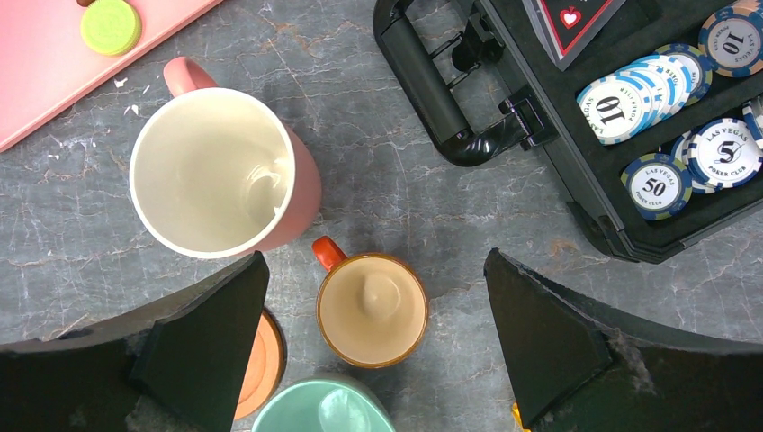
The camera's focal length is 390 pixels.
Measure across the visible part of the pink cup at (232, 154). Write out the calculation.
Physical size ~ 8.0 cm
Endpoints: (176, 250), (263, 103)
Apparent size = sqrt((263 - 176)**2 + (250 - 103)**2) = 171 px
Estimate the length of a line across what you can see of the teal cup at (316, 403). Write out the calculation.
Physical size ~ 6.4 cm
Endpoints: (266, 403), (381, 403)
Apparent size = 381 - 266 = 115 px
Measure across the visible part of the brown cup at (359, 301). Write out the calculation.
Physical size ~ 6.2 cm
Endpoints: (317, 304), (425, 297)
Apparent size = sqrt((425 - 317)**2 + (304 - 297)**2) = 108 px
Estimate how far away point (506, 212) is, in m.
0.27
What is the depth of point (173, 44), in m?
0.30
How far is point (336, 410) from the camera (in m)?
0.27
